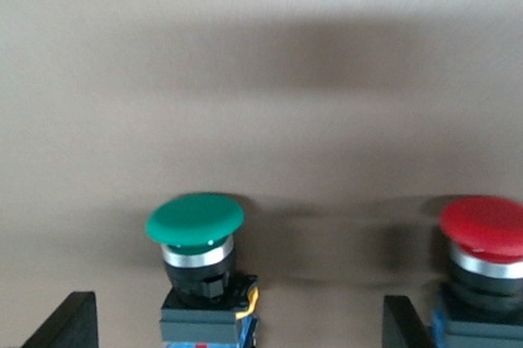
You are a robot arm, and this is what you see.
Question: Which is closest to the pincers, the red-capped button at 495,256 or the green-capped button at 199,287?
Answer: the green-capped button

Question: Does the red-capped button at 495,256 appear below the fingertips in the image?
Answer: no

